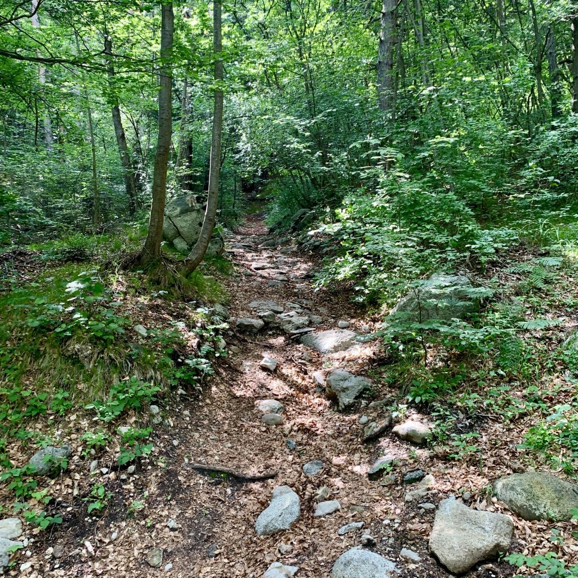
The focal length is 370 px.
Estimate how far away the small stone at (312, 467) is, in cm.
377.9
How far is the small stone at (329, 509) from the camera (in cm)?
323.6
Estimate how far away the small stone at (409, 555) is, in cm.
256.4
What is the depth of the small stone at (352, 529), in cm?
295.3
